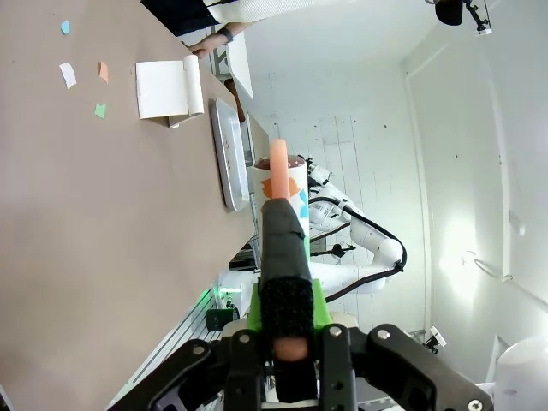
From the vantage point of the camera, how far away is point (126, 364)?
33.4cm

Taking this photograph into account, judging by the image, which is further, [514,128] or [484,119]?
[484,119]

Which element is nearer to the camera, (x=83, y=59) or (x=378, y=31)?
(x=83, y=59)

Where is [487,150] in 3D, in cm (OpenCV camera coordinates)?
(174.6, -60.0, 214.6)

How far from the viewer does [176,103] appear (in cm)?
47.8

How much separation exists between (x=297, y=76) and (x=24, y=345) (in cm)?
426.8

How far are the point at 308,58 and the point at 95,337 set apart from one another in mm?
3963

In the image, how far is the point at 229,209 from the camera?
953 millimetres

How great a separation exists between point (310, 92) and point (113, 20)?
12.712 ft

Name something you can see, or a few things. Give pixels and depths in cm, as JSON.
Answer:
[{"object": "stick", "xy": [279, 172], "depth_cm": 18.4}]

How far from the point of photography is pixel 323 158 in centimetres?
400.4

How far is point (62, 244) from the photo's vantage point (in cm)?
26.5

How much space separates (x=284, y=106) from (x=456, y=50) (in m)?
2.350

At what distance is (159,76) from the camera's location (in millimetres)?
458

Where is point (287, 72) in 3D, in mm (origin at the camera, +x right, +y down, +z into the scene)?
(101, -2044, 3898)

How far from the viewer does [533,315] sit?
5.347 ft

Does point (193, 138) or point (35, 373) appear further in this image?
point (193, 138)

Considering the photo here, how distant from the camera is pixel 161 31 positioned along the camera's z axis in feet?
1.752
